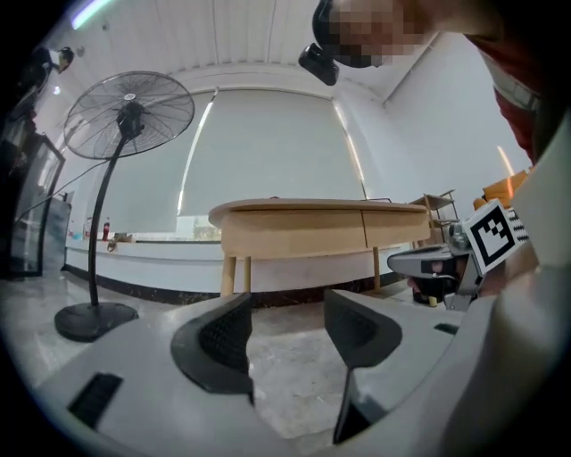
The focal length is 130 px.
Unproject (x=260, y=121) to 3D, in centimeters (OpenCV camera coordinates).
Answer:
(-29.5, -113.9, 124.7)

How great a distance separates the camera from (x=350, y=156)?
135.9cm

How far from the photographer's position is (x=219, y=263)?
0.72 metres

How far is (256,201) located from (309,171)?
40.69 inches

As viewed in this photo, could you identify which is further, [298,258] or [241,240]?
[298,258]

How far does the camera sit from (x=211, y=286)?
2.243ft

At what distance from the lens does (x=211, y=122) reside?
3.761 feet

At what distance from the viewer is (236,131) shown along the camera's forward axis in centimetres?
116.6

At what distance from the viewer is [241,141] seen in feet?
3.77

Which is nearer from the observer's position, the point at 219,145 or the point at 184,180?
the point at 184,180

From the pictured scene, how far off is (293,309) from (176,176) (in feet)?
4.59

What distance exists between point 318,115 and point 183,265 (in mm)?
2108

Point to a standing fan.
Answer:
[129, 116]

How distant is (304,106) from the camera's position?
1.44 m

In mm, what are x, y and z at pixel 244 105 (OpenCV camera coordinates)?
(-523, -1461, 1276)

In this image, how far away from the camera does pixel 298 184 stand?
1.15 m

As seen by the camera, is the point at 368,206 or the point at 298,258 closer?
the point at 368,206

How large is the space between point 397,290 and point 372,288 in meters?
0.18
